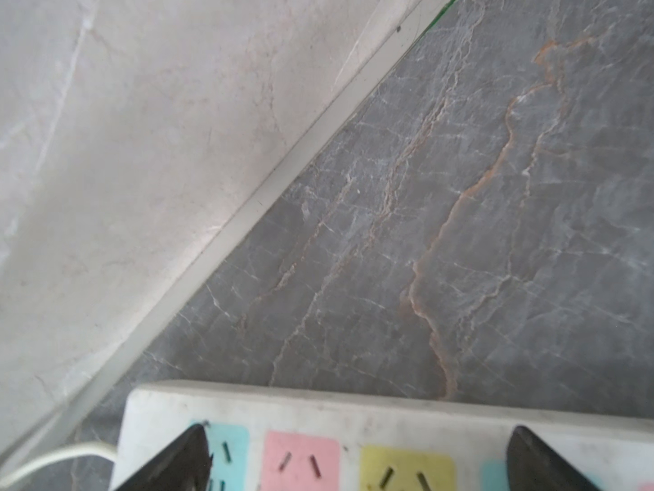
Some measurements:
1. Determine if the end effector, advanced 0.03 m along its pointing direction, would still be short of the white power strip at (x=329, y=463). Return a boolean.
false
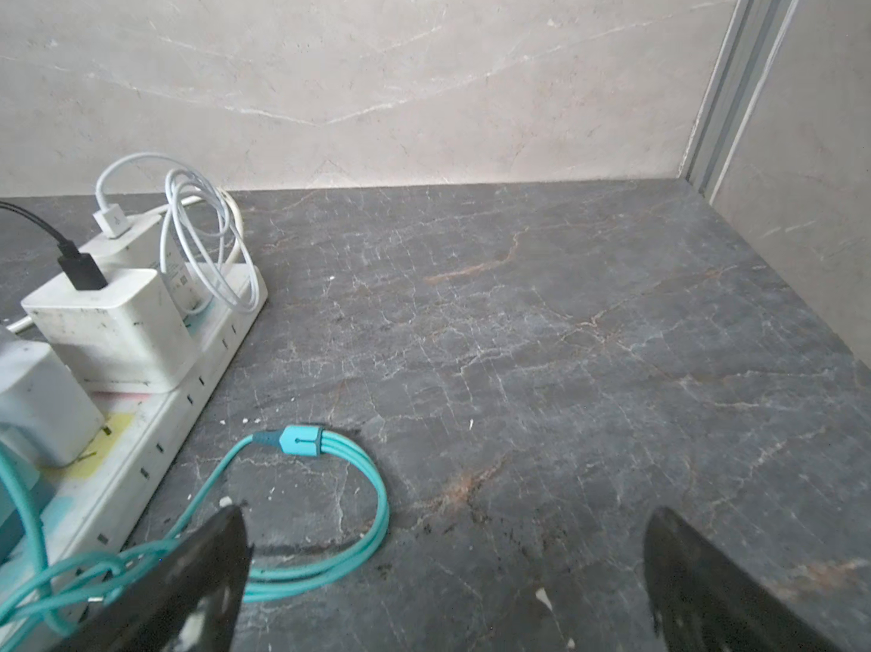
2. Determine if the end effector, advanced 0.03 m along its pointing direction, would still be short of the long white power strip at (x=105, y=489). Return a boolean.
true
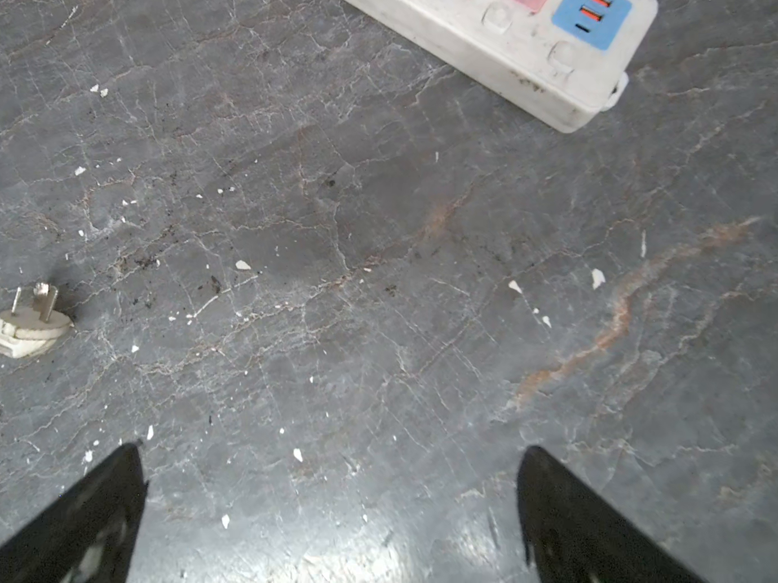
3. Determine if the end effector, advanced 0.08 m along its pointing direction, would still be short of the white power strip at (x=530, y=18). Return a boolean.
true
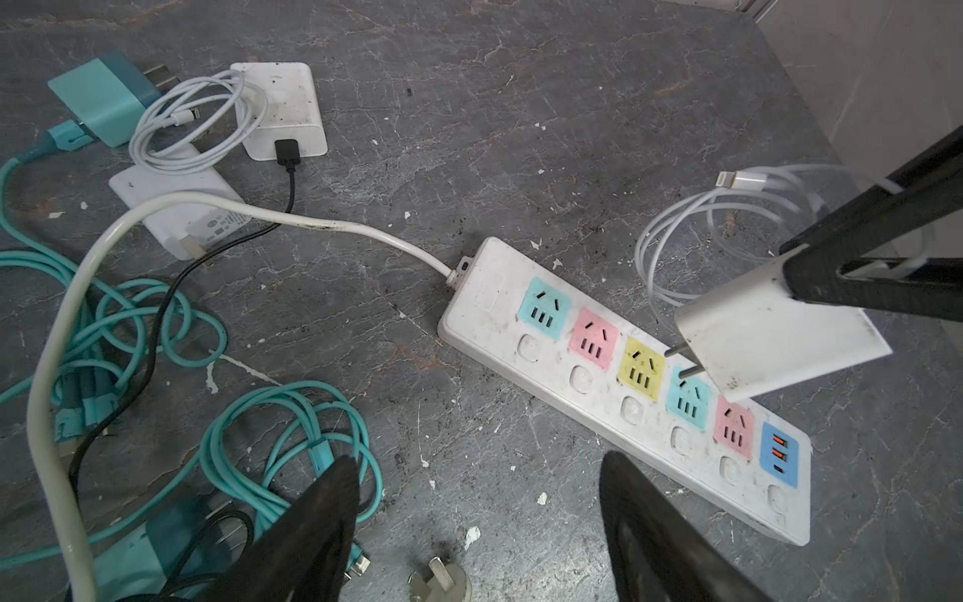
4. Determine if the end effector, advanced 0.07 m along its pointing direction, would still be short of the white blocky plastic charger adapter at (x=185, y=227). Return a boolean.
true
